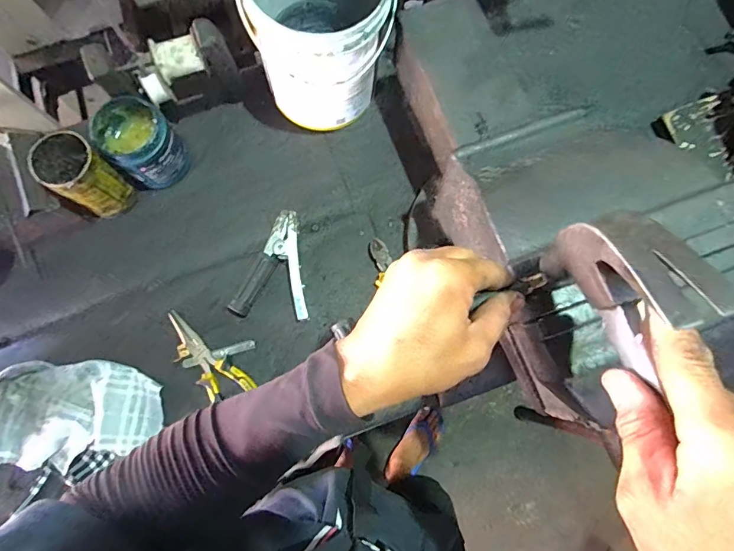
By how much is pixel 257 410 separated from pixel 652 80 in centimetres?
77.5

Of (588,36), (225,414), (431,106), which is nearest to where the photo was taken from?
(225,414)

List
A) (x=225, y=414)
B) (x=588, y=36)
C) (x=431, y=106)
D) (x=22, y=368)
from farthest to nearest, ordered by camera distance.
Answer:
1. (x=588, y=36)
2. (x=22, y=368)
3. (x=431, y=106)
4. (x=225, y=414)

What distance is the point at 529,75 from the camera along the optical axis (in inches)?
26.43

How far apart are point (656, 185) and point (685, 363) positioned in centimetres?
20.6

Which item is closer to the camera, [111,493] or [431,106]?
[111,493]

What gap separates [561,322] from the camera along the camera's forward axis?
31.1 centimetres

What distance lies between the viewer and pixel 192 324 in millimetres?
591

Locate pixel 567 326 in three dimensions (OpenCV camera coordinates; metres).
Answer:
(0.147, 0.037, 0.310)

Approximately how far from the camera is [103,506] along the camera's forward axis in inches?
10.88

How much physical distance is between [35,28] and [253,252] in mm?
798

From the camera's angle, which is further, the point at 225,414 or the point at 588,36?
the point at 588,36

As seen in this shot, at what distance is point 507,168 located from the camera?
400 millimetres

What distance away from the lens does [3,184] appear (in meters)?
0.555

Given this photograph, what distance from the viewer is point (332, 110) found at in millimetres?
602

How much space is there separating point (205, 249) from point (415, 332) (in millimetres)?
453

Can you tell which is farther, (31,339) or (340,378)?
(31,339)

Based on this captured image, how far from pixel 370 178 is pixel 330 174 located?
60mm

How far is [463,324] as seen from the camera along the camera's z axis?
258 millimetres

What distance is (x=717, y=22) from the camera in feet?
2.257

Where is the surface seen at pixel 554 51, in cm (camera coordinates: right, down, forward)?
(30.5, -36.5, 69.2)

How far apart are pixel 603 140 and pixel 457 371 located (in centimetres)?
28.8

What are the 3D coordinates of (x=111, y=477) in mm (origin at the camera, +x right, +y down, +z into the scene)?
(-177, 140, 295)
